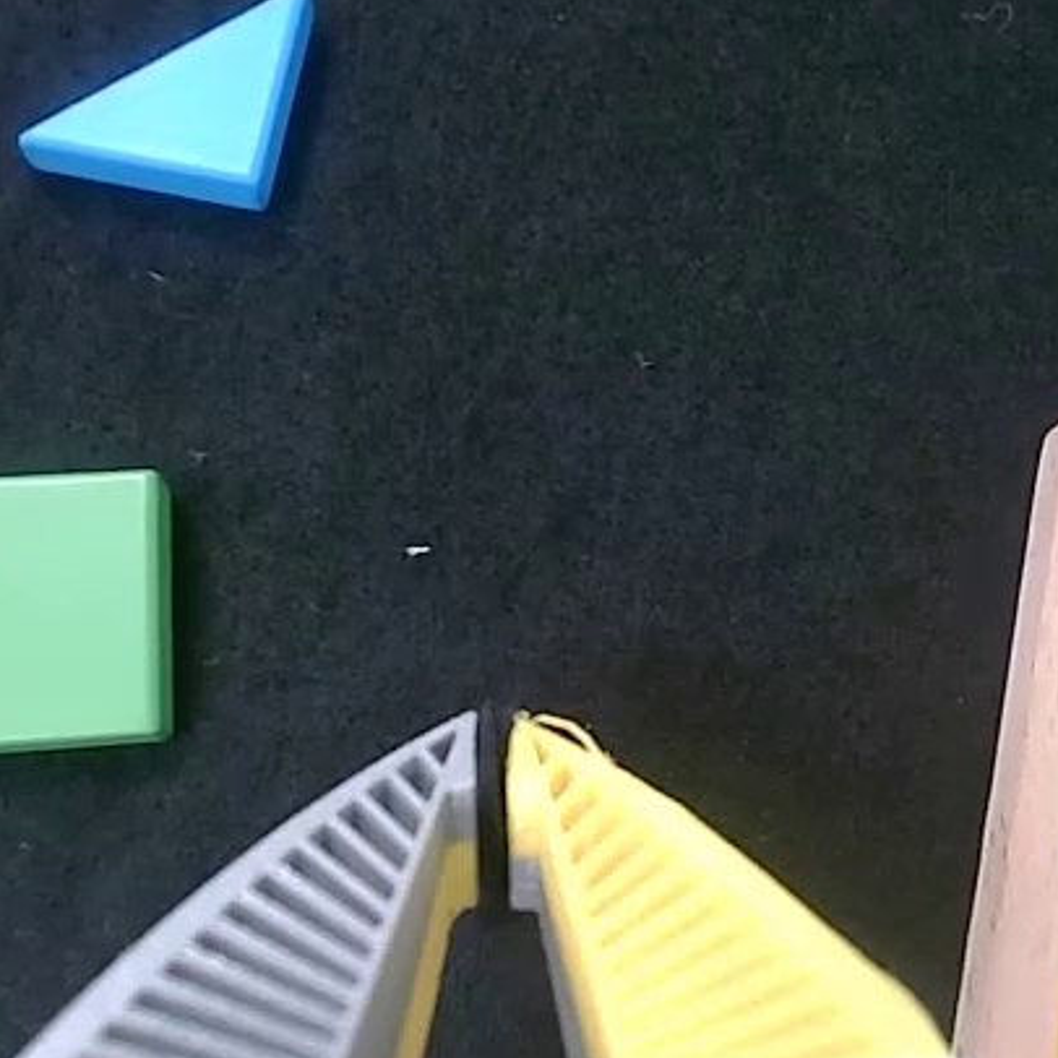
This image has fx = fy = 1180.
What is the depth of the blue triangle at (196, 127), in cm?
17.2
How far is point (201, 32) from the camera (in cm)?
18.1
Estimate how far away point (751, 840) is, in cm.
15.8
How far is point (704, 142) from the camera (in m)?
0.18
